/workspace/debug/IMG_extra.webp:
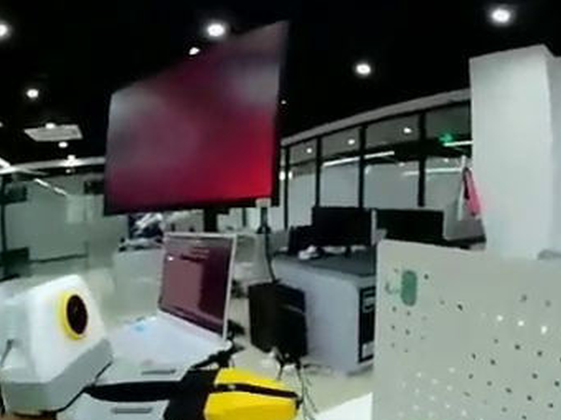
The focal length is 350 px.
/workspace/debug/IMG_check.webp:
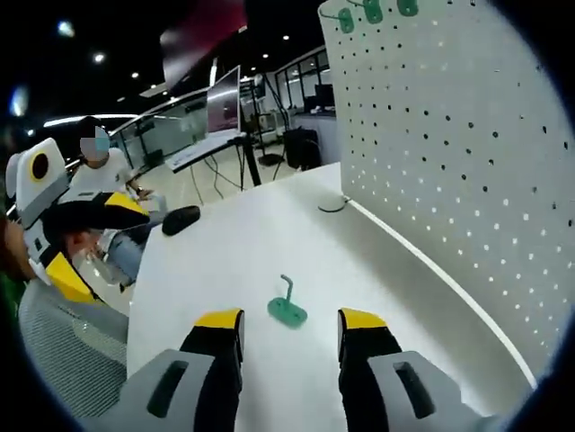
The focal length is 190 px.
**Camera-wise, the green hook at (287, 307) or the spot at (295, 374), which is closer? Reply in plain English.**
The spot at (295, 374), it seems.

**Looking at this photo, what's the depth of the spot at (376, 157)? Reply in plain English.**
The depth is 0.23 m.

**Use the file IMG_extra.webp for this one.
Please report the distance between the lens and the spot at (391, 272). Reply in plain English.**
Its depth is about 0.43 m.

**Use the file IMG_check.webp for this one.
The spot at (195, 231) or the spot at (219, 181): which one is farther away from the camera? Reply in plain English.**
The spot at (219, 181), by depth.

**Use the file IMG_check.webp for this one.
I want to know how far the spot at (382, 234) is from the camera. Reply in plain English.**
Roughly 0.26 m from the viewpoint.

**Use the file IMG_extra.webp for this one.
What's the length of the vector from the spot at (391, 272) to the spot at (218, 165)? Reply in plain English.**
Best guess: 0.39 m.

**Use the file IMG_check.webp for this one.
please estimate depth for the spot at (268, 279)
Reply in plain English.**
Maybe 0.23 m.

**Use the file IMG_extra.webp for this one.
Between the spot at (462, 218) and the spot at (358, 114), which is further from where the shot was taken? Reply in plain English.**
Looks like the spot at (358, 114).

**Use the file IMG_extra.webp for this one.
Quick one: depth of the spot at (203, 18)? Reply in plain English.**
I'd estimate 2.97 m.

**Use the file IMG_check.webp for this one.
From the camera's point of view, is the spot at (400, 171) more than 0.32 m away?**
nope

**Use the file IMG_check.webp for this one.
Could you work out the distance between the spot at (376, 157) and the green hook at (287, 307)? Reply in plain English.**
approx 0.22 m

